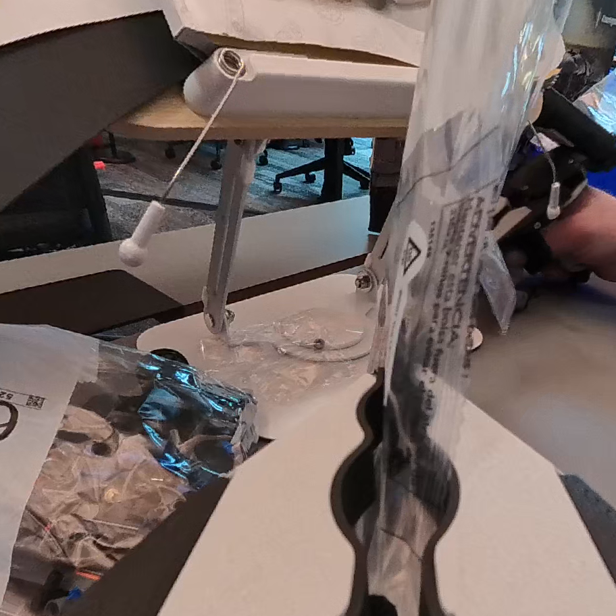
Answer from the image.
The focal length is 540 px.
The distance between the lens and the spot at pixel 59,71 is 0.247 metres.
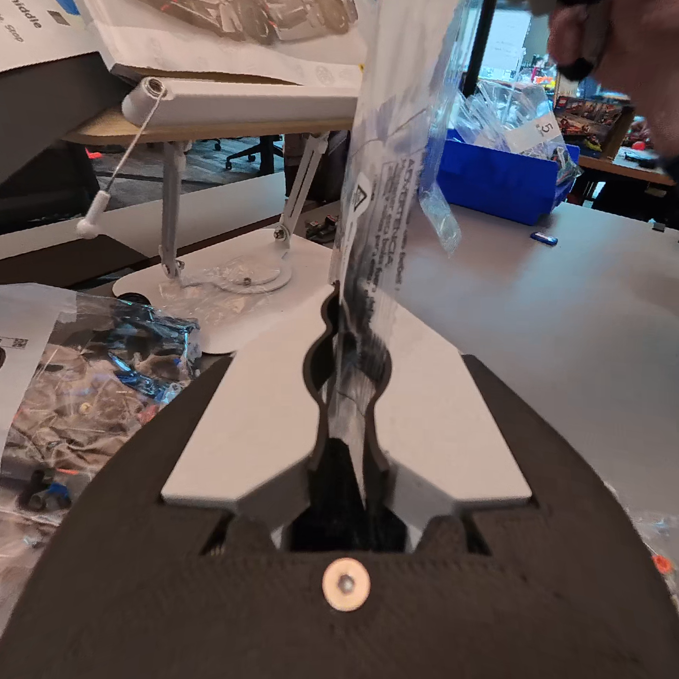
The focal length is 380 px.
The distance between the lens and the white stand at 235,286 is 0.371 metres.
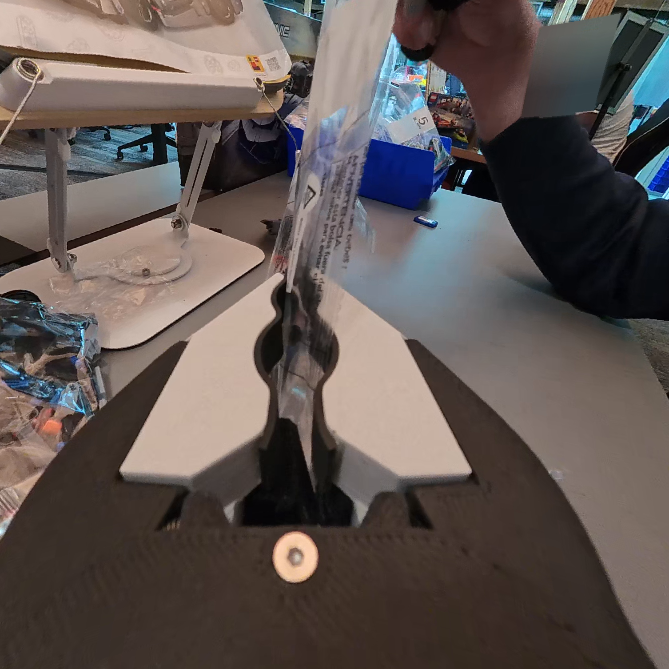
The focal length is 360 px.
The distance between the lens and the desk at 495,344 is 0.367 metres.
